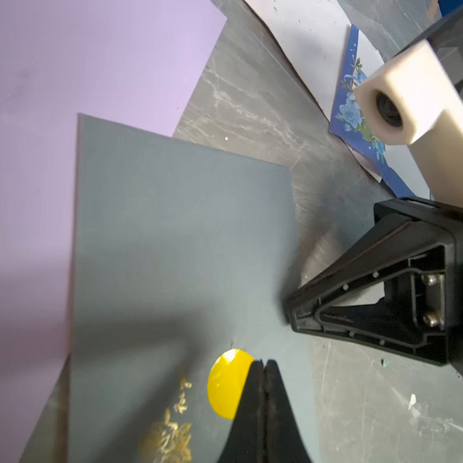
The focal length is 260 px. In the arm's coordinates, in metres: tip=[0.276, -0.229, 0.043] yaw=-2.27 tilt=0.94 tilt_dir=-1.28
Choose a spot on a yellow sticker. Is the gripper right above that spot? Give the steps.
Yellow sticker: pixel (226, 382)
Where the gripper would land: (228, 361)
Offset right in the image ≈ -0.001 m
Offset up in the image ≈ -0.008 m
Image right, in the arm's axes = (cos(yaw), sin(yaw)) = (cos(-2.27), sin(-2.27)) = (-0.644, -0.765)
Image up, in the arm's axes = (-sin(yaw), cos(yaw)) = (0.765, -0.644)
Move = offset right · image right + offset up · image up = -0.001 · (-0.644, -0.765) + (-0.008) · (0.765, -0.644) = (-0.005, 0.006) m
Target = tip + move = (0.276, -0.229) + (-0.005, 0.006) = (0.271, -0.223) m
Distance to move = √((-0.005)² + 0.006²) = 0.008 m
Lined up (within 0.02 m)? 0.008 < 0.02, so yes
